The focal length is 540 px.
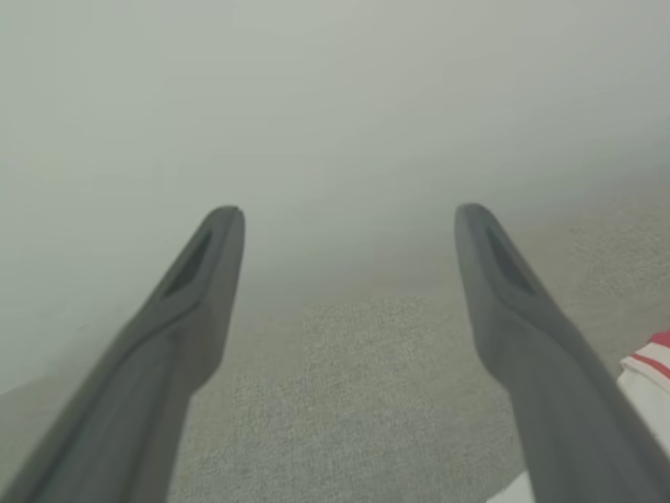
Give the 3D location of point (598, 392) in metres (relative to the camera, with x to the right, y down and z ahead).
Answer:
(0.032, 0.017, 0.066)

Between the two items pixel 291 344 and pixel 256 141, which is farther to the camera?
pixel 256 141

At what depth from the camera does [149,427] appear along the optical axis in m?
0.070

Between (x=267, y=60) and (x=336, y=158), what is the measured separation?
100mm

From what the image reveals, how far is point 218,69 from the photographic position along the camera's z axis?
400mm

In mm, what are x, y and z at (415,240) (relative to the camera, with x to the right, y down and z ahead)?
(76, -11, 507)

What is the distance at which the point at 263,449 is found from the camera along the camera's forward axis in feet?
0.890

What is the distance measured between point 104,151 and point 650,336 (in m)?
0.402

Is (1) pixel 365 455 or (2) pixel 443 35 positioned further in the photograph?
(2) pixel 443 35

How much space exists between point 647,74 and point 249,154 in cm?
34.5

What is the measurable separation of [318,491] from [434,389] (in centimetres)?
7.0

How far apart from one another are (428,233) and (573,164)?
0.147 meters

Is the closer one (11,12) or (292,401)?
(292,401)

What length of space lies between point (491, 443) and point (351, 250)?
0.290 meters

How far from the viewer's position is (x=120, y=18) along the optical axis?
1.225 feet

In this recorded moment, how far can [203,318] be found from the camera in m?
0.083

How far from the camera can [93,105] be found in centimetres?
41.1

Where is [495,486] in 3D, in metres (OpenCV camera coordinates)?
(0.064, 0.094, 0.223)

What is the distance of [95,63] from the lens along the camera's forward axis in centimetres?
39.3

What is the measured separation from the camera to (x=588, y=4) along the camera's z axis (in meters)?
0.385

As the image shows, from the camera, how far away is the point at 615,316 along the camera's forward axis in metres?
0.270

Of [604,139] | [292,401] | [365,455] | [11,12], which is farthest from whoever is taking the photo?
[604,139]

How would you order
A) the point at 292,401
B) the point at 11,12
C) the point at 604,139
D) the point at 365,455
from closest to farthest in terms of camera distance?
1. the point at 365,455
2. the point at 292,401
3. the point at 11,12
4. the point at 604,139
